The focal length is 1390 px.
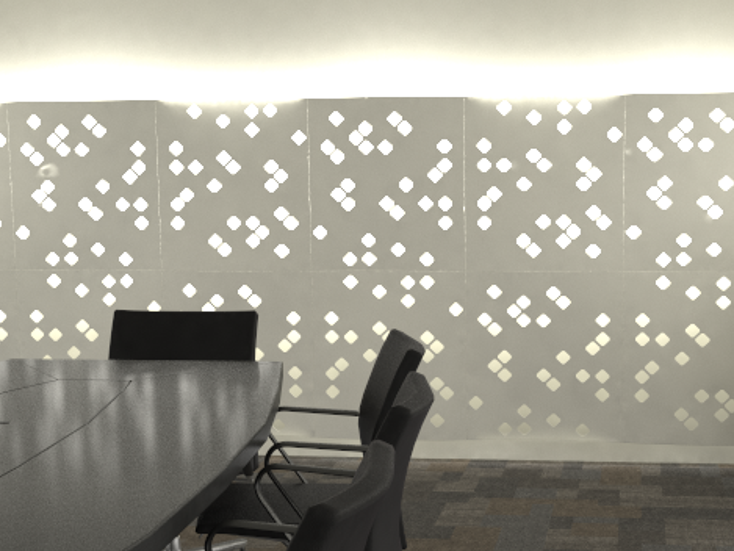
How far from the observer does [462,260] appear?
5.26m

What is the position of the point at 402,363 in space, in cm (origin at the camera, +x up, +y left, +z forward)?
(-19, -8, 301)

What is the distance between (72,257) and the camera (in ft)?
18.7

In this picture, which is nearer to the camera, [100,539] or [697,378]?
[100,539]

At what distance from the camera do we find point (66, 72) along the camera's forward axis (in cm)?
565

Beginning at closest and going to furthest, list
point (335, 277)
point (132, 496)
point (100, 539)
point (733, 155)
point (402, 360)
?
point (100, 539), point (132, 496), point (402, 360), point (733, 155), point (335, 277)

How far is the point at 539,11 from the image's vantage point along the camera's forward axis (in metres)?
5.28

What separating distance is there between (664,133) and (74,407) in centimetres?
284

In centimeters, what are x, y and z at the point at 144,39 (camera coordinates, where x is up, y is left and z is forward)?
(91, 86, 558)

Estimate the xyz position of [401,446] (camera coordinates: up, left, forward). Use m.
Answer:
(-0.29, -0.06, 2.34)

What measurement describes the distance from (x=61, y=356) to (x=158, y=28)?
1340 mm

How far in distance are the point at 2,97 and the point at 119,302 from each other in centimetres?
95

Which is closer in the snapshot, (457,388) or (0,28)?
(457,388)

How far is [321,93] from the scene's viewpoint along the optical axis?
5460 millimetres

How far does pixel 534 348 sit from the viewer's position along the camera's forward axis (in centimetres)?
523

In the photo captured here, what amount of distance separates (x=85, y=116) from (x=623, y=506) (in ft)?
8.32

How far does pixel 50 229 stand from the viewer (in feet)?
18.3

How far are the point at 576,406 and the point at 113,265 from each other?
1894 mm

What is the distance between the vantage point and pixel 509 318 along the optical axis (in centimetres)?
524

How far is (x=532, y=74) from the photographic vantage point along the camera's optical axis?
5299 millimetres

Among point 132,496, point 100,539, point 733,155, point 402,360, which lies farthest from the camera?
point 733,155

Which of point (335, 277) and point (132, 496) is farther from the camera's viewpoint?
point (335, 277)

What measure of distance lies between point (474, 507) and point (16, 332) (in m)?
2.08
